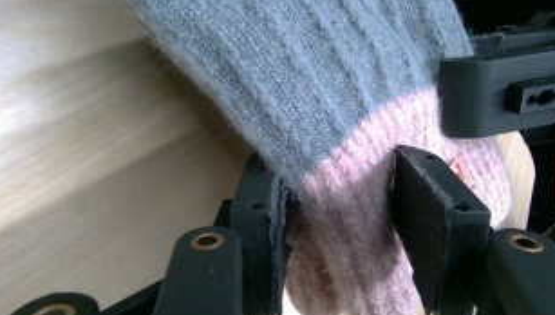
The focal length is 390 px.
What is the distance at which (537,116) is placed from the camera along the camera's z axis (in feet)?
0.381

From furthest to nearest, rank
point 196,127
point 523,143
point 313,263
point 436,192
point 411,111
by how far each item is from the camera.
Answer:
1. point 523,143
2. point 196,127
3. point 411,111
4. point 313,263
5. point 436,192

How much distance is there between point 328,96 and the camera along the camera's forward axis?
0.087 meters

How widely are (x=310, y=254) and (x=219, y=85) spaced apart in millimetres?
43

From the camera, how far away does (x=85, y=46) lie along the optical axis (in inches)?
4.79

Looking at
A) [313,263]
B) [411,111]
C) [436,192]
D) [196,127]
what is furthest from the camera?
[196,127]

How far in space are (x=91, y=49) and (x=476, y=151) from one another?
5.04 inches

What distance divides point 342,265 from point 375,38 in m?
0.064

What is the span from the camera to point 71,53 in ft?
0.389

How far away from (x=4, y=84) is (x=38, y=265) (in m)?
0.047

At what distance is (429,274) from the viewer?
0.072 metres

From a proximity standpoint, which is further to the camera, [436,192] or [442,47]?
[442,47]

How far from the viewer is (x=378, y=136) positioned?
0.095m

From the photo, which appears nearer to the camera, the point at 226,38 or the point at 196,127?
the point at 226,38

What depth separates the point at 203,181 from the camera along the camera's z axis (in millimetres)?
131

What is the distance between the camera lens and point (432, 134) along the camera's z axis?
11.7 centimetres

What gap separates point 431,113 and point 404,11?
0.105ft

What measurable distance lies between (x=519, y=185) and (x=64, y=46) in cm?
31.8

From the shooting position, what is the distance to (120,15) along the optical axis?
0.132 m

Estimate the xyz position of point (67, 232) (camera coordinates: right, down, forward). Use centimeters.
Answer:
(-5.2, 1.9, 10.3)

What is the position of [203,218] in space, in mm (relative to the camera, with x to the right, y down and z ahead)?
(-23, 19, 126)

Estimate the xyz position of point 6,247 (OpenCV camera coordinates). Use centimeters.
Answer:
(-6.2, 2.0, 9.4)
